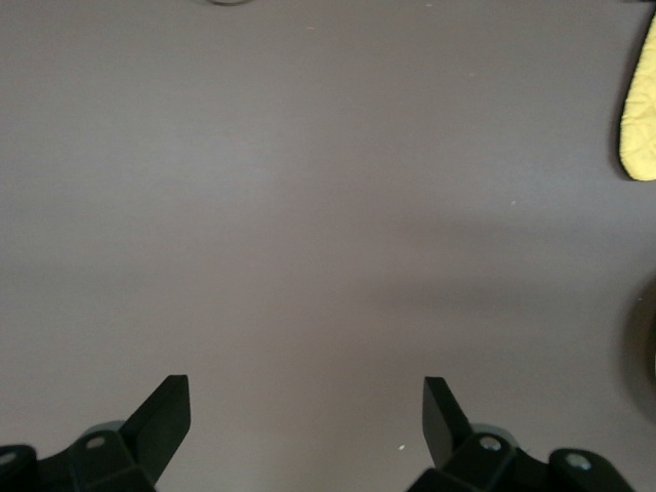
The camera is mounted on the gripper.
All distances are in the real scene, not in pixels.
From point (609, 119) to point (610, 417) it is 43.0 cm.
The image puts point (610, 417) at a depth of 58.6 cm.
Point (609, 119) appears at a camera distance of 52.4 cm.
Point (599, 459) lies at roughly 9.6 cm from the camera.
Of point (107, 400) and point (366, 46), nearest the camera position is point (366, 46).
Point (486, 159) is at a depth of 53.5 cm.
